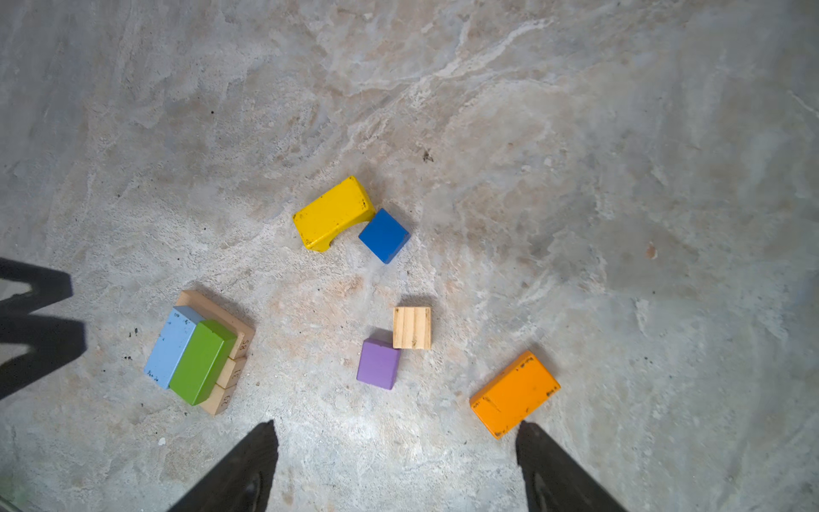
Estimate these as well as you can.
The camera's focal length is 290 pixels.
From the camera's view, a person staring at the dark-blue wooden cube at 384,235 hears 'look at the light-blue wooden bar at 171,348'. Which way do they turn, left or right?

left

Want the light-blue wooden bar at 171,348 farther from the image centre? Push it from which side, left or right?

right

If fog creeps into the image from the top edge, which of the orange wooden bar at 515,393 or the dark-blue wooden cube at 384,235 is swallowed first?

the dark-blue wooden cube

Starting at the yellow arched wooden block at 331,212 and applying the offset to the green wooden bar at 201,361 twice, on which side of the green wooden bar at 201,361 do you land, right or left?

left

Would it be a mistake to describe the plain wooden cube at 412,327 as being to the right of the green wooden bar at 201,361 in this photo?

no

